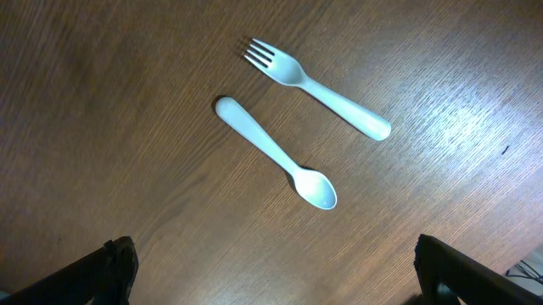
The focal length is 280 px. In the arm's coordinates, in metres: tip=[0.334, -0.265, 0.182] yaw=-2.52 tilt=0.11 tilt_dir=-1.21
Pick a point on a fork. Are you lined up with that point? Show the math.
Fork: at (270, 59)
Going straight down, the gripper lands at: (264, 125)
Gap right in the picture ~ 0.005 m
Gap up in the picture ~ 0.063 m
Picture right, in the arm's axes = (cos(yaw), sin(yaw)) = (cos(-2.52), sin(-2.52)) = (-0.813, -0.582)
Picture up, in the arm's axes = (-sin(yaw), cos(yaw)) = (0.582, -0.813)
Move = gap right * picture right + gap up * picture up = 0.005 * (-0.813, -0.582) + 0.063 * (0.582, -0.813) = (0.033, -0.054) m
New position = tip + move = (0.334, -0.265) + (0.033, -0.054) = (0.367, -0.319) m
Length of the move = sqrt(0.033**2 + (-0.054)**2) = 0.063 m
Lined up (within 0.02 m)? 0.063 >= 0.02, so no
